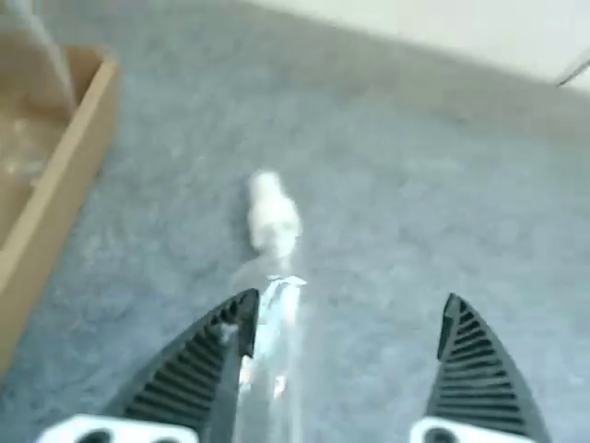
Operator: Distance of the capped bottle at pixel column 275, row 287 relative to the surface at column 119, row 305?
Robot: Close to 0.068 meters.
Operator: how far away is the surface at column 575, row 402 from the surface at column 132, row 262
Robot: approx 0.232 meters
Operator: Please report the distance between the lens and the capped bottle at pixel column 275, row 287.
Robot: I'd say 0.198 meters.
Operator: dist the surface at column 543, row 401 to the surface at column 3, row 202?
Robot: About 0.271 meters.
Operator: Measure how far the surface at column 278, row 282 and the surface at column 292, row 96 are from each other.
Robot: Best guess: 0.142 meters.
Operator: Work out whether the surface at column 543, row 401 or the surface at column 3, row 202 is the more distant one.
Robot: My answer is the surface at column 543, row 401.
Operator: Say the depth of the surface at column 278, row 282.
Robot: 0.200 meters or so.
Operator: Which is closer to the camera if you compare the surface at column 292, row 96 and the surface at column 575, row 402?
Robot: The surface at column 575, row 402, it seems.
